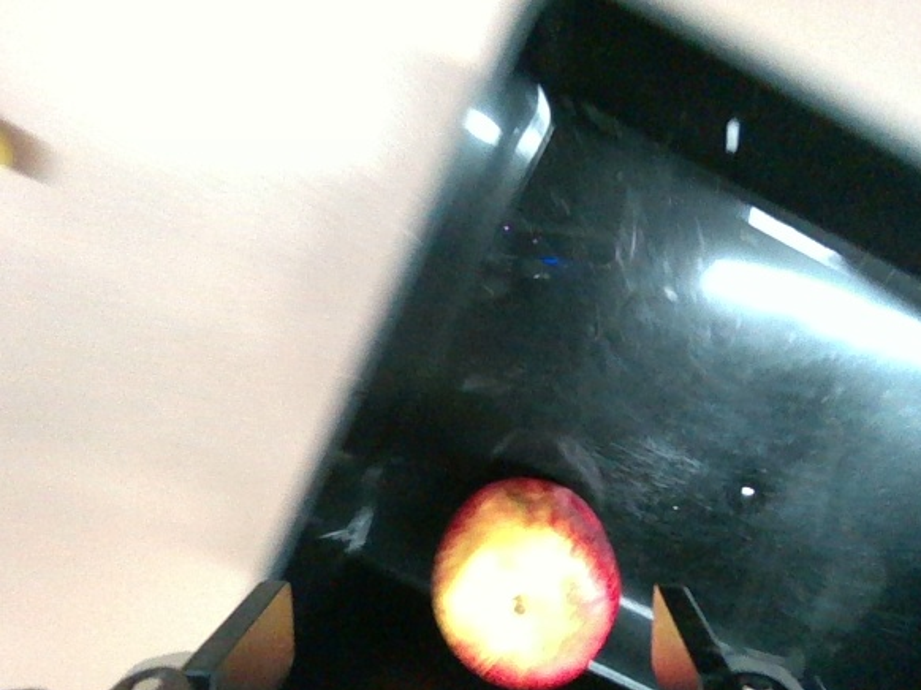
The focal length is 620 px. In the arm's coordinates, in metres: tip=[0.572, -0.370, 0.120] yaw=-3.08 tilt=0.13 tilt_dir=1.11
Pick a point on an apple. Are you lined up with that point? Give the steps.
Apple: at (526, 581)
Spot straight below the gripper: (498, 501)
Offset right in the picture ≈ 0.011 m
Offset up in the picture ≈ -0.025 m
Picture right, in the arm's axes = (cos(yaw), sin(yaw)) = (cos(-3.08), sin(-3.08)) = (-0.998, -0.062)
Picture up, in the arm's axes = (-sin(yaw), cos(yaw)) = (0.062, -0.998)
Move = offset right × picture right + offset up × picture up = 0.011 × (-0.998, -0.062) + (-0.025) × (0.062, -0.998) = (-0.013, 0.024) m
Target = tip + move = (0.572, -0.370) + (-0.013, 0.024) = (0.559, -0.346) m
Length of the move = √((-0.013)² + 0.024²) = 0.027 m
Lined up (within 0.02 m)? 0.027 ≥ 0.02, so no
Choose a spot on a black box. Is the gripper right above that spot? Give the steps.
Black box: at (758, 412)
Spot straight below the gripper: (498, 501)
Offset right in the picture ≈ 0.112 m
Offset up in the picture ≈ 0.027 m
Picture right, in the arm's axes = (cos(yaw), sin(yaw)) = (cos(-3.08), sin(-3.08)) = (-0.998, -0.062)
Picture up, in the arm's axes = (-sin(yaw), cos(yaw)) = (0.062, -0.998)
Move = offset right × picture right + offset up × picture up = 0.112 × (-0.998, -0.062) + 0.027 × (0.062, -0.998) = (-0.110, -0.034) m
Target = tip + move = (0.572, -0.370) + (-0.110, -0.034) = (0.462, -0.404) m
Length of the move = √((-0.110)² + (-0.034)²) = 0.115 m
Lined up (within 0.02 m)? 0.115 ≥ 0.02, so no
